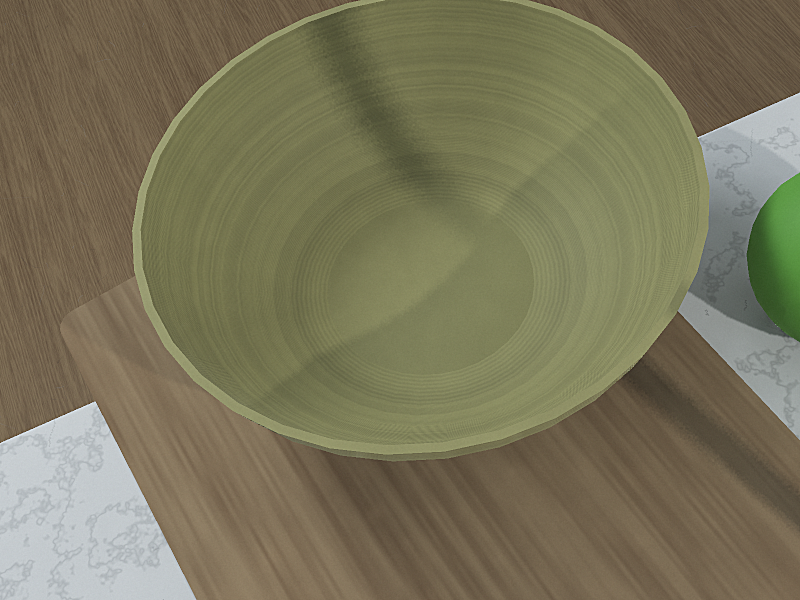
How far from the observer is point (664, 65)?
1.290 meters

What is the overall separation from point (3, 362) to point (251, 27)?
1.791 ft

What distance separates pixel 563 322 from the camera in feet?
1.289

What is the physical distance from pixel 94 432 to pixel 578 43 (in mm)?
233

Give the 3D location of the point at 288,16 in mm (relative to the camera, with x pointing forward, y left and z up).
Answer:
(1416, 148, 375)

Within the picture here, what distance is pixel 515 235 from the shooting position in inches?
16.55

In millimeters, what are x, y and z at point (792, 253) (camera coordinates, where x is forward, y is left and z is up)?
(344, -126, 15)

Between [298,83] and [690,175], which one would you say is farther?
[298,83]

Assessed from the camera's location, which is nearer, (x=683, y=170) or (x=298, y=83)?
(x=683, y=170)

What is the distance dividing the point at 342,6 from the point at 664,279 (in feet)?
0.543

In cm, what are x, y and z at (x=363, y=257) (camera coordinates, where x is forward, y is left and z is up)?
(42.4, 1.4, 1.7)

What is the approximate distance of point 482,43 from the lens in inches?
16.63

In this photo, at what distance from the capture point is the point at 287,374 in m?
0.385

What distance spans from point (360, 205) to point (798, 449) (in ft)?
0.624

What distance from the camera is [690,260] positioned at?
1.101ft

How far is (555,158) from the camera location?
1.380 ft

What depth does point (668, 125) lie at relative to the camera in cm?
37.5

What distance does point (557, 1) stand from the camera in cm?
137.0

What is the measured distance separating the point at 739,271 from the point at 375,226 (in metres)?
0.142

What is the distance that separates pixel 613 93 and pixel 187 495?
21.4cm
